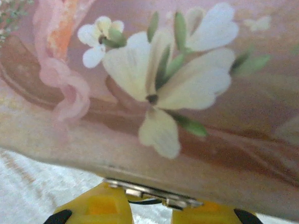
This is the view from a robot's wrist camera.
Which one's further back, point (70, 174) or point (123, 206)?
Point (70, 174).
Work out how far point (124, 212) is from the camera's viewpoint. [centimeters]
~6.1 centimetres.
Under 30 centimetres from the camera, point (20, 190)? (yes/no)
Yes.
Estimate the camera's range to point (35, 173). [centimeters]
~17.5 centimetres.
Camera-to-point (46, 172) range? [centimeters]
~17.2 centimetres.
